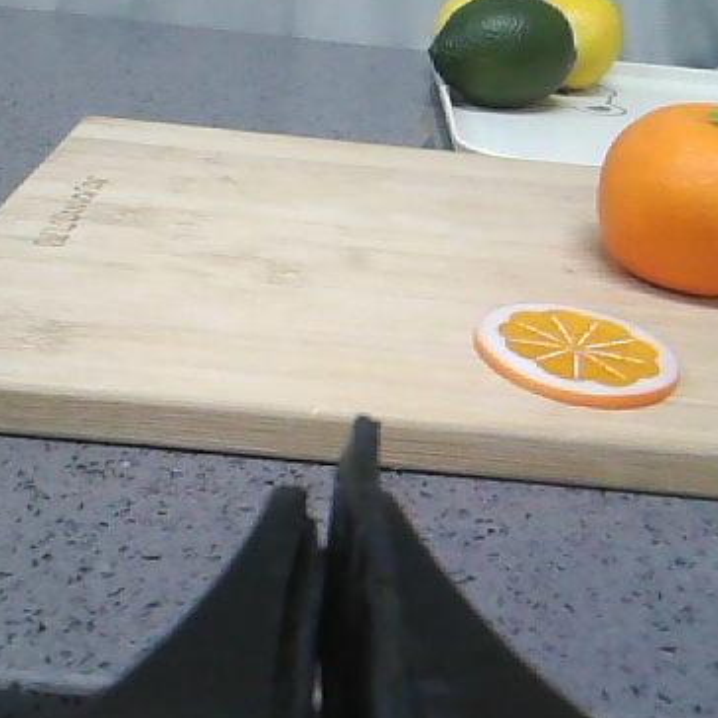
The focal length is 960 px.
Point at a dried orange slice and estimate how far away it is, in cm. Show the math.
Location: (586, 358)
Opposite edges: (476, 330), (675, 380)
Apparent span = √((675 − 476)² + (380 − 330)²) = 205 px
True span ≈ 5.7 cm
Depth = focal length × true span ÷ apparent span = 960 × 5.7 ÷ 205 = 26.7 cm
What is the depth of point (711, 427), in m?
0.261
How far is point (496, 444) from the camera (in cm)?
25.2
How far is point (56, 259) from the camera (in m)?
0.316
